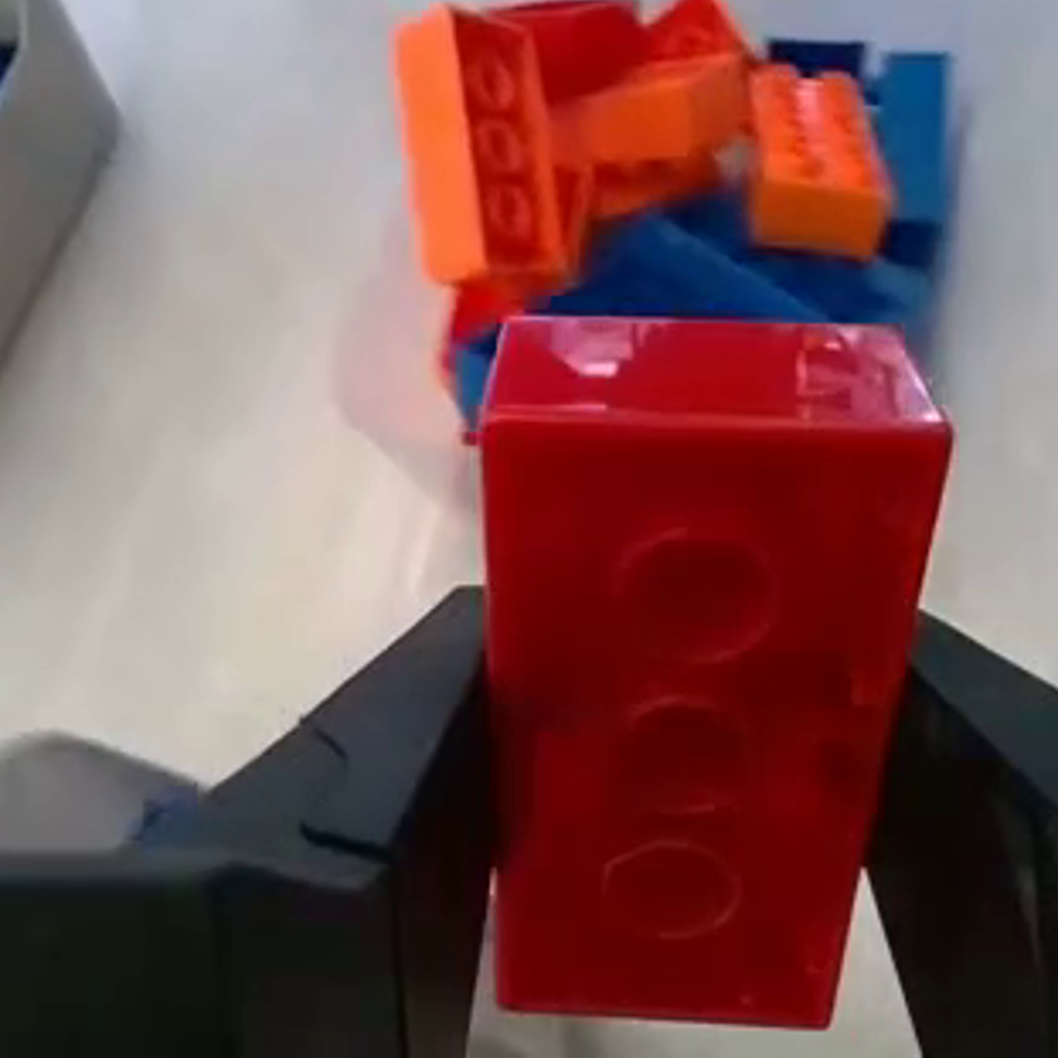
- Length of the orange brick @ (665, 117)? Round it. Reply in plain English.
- In the real world, the longest dimension of the orange brick @ (665, 117) is about 5 centimetres.
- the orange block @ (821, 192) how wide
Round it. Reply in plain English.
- The real width of the orange block @ (821, 192) is roughly 3 centimetres.
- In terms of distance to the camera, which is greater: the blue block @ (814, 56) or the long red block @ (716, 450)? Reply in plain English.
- Of the blue block @ (814, 56) and the long red block @ (716, 450), the more distant from the viewpoint is the blue block.
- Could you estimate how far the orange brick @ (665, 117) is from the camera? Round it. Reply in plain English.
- The z-distance from the camera to the orange brick @ (665, 117) is 29 centimetres.
